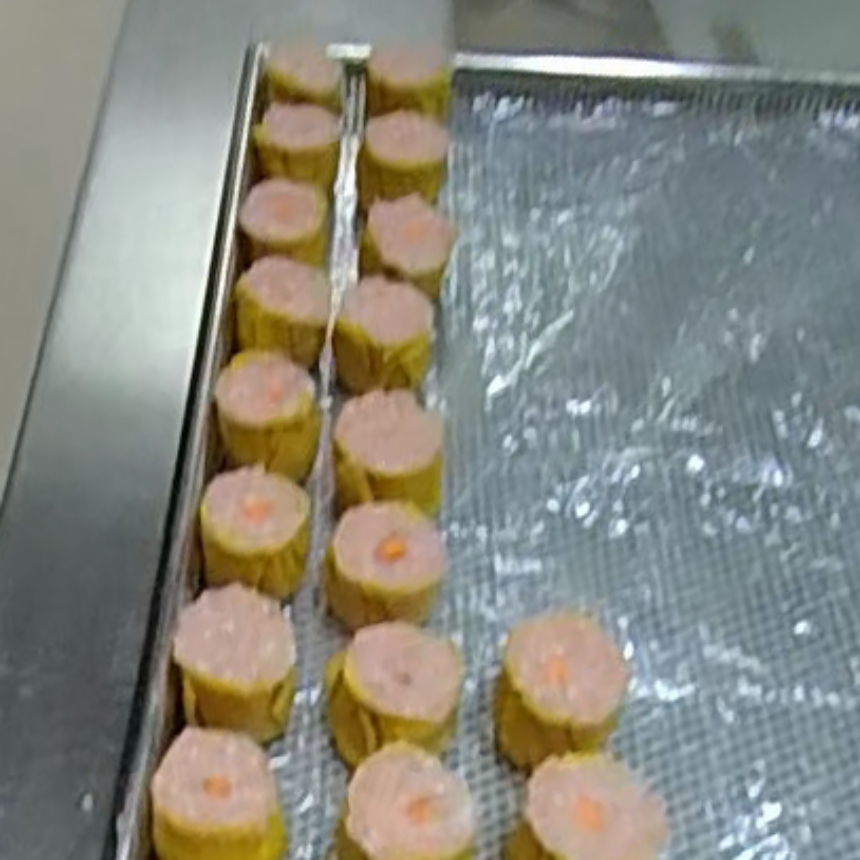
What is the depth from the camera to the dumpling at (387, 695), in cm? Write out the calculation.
Edge pixels: (357, 632), (357, 765)
Physical size across the view: about 3.9 cm
Size in the image = 765 - 632 = 133 px
Focal length: about 1310 px
Depth = focal length * physical size / size in the image = 1310 * 3.9 / 133 = 38.4 cm
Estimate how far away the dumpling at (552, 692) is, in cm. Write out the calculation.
Edge pixels: (528, 617), (528, 774)
Physical size across the view: about 4.5 cm
Size in the image = 774 - 617 = 157 px
Depth = focal length * physical size / size in the image = 1310 * 4.5 / 157 = 37.5 cm
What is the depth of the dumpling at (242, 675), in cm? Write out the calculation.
Edge pixels: (234, 583), (234, 731)
Physical size across the view: about 4.4 cm
Size in the image = 731 - 583 = 148 px
Depth = focal length * physical size / size in the image = 1310 * 4.4 / 148 = 38.9 cm
